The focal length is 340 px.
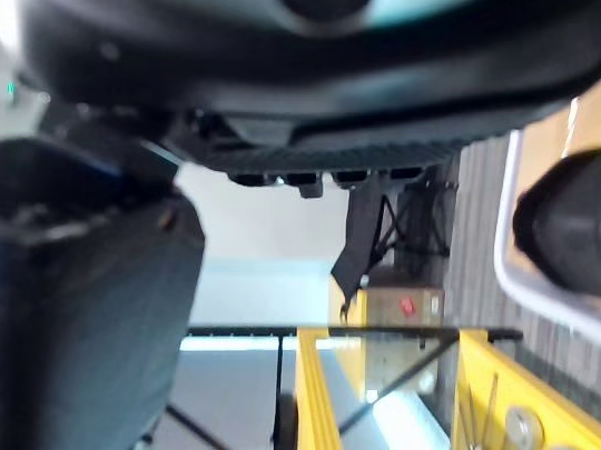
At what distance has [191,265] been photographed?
77 millimetres

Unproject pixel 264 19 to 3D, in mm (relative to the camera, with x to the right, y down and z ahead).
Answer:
(-5, -27, 46)

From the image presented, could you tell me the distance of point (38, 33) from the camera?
4.6 cm

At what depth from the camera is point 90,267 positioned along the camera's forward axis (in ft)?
0.170

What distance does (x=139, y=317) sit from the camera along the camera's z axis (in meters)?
0.066

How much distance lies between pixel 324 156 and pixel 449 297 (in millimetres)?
1605

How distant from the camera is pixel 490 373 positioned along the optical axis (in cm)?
88.5

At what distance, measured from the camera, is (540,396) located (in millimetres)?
724

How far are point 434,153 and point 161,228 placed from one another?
0.182ft

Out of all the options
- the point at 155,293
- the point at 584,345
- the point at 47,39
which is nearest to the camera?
the point at 47,39

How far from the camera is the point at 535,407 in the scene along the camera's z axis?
2.407 ft

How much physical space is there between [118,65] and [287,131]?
0.028 m

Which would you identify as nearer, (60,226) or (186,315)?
(60,226)

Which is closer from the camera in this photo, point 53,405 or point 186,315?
point 53,405

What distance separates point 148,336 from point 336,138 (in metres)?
0.056

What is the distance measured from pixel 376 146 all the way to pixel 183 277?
0.163 ft

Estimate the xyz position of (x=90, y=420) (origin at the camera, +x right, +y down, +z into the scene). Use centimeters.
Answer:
(-4.0, 3.7, 6.1)

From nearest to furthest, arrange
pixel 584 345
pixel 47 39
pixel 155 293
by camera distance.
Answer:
pixel 47 39
pixel 155 293
pixel 584 345

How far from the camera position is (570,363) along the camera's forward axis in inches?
36.62

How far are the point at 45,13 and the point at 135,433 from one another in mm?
82

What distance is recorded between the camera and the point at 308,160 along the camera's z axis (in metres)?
0.073

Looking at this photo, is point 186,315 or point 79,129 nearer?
point 79,129

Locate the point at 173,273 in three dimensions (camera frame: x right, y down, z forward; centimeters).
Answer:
(-2.7, 1.1, 7.1)
